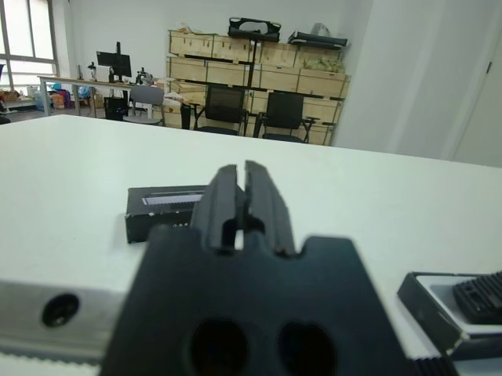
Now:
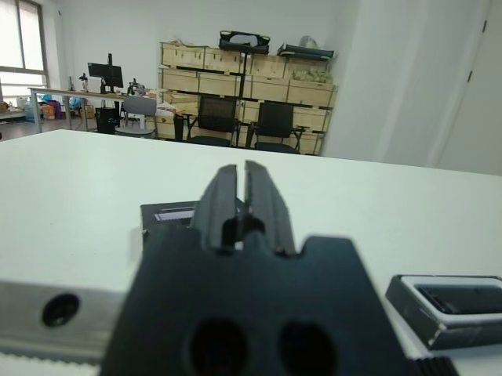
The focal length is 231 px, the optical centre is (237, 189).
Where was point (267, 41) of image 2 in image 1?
[277, 28]
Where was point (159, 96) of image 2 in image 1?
[167, 85]
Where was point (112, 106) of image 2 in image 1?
[120, 95]
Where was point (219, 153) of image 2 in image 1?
[225, 141]
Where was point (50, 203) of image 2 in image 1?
[38, 186]
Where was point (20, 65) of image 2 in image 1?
[30, 54]
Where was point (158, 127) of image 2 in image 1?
[165, 116]
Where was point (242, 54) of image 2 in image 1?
[252, 42]
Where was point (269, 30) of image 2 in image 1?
[280, 17]
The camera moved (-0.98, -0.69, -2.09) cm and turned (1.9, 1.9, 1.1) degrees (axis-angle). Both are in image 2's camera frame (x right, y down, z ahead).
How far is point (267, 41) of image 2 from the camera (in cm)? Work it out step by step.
Match in image 1: (277, 28)
Lens distortion: small
With the camera's turn undone = (277, 28) rotated by (-1.9, -1.9, -1.1) degrees = (265, 39)
Parallax in x = 265 - 267 = -2 px, too small to triangulate
Depth by eye ≈ 234.2 cm
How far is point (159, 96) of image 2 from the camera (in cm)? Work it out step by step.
Match in image 1: (167, 85)
Lens distortion: small
With the camera's turn undone = (167, 85) rotated by (-1.9, -1.9, -1.1) degrees = (158, 94)
Parallax in y = 94 - 96 = -2 px, too small to triangulate
Depth by eye ≈ 254.7 cm
